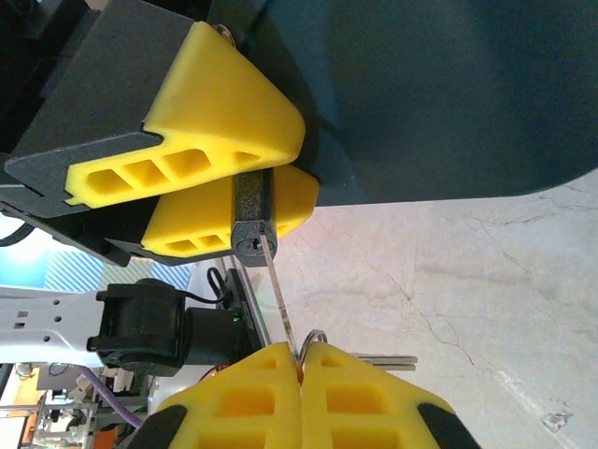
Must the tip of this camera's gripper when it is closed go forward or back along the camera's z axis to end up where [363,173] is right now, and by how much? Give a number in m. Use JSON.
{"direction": "forward", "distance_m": 0.020}

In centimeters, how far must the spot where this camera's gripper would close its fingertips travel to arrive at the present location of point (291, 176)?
5.8

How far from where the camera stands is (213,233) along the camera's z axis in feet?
0.402

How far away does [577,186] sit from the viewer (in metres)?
0.146

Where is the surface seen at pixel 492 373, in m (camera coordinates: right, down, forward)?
(0.089, 0.066, 0.163)

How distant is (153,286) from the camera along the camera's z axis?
375 millimetres

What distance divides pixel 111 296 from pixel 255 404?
1.089 ft

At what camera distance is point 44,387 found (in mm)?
3078

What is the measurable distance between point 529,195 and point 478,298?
53 millimetres

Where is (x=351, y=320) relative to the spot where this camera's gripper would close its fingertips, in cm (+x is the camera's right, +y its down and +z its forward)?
(3.9, 3.2, 16.6)

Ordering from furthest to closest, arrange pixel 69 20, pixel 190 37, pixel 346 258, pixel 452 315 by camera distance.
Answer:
pixel 346 258 > pixel 452 315 > pixel 69 20 > pixel 190 37

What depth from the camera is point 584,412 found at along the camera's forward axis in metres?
0.131

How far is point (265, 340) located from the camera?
0.383 meters

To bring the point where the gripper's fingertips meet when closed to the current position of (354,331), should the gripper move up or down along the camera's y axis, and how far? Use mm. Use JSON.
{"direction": "down", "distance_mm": 38}

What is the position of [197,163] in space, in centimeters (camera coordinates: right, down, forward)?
(-2.5, -1.6, 9.5)

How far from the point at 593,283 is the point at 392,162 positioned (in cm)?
9.8

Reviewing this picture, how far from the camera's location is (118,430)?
3355mm

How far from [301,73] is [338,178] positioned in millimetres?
36

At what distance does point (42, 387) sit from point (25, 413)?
0.225 meters

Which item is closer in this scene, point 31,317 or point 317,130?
point 317,130

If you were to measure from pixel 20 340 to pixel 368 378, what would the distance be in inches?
14.12

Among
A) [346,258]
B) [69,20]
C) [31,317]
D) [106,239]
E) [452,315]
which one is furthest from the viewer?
[31,317]

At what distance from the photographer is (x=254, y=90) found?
0.095 m

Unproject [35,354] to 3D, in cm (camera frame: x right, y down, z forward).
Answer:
(-23.2, 11.4, 32.5)

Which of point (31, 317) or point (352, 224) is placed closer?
point (352, 224)

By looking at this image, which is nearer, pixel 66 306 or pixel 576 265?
pixel 576 265

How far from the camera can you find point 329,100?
0.328 feet
